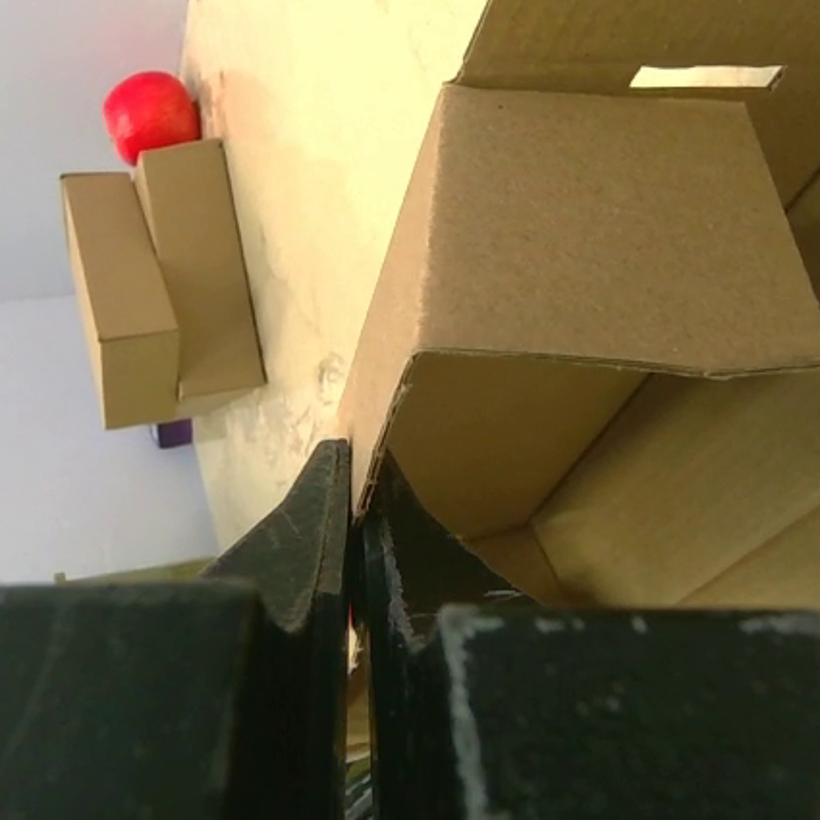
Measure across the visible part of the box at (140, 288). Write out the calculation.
Physical size ≈ 11.6 cm
Opposite edges: (79, 300), (243, 270)
Size in the image = √((243 - 79)² + (300 - 270)²) = 167 px
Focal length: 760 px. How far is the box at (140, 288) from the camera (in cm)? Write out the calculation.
Distance from the camera = focal length · physical size / size in the image = 760 · 11.6 / 167 = 52.8 cm
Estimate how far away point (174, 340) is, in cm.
49.5
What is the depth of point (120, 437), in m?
0.902
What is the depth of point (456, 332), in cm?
10.0
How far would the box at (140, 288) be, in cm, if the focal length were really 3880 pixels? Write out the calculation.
Distance from the camera = focal length · physical size / size in the image = 3880 · 11.6 / 167 = 269.5 cm
